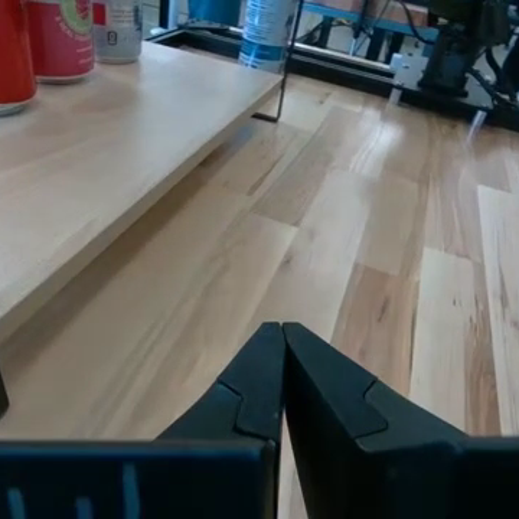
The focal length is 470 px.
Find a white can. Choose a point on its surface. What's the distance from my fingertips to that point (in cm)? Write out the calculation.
Where the fingertips would meet: at (284, 346), depth: about 11.0 cm
White can: at (261, 43), depth: about 55.3 cm
Forward = object depth - fingertip depth = 55.3 - 11.0 = 44.3 cm
Right of the fingertips: about 1.4 cm
Down from the fingertips: about -28.1 cm
Total distance = sqrt(forward^2 + right^2 + down^2) = sqrt(44.3^2 + 1.4^2 + (-28.1)^2) = 52.5 cm
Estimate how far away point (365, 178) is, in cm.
41.7
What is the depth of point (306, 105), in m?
0.547
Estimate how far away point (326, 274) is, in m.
0.296
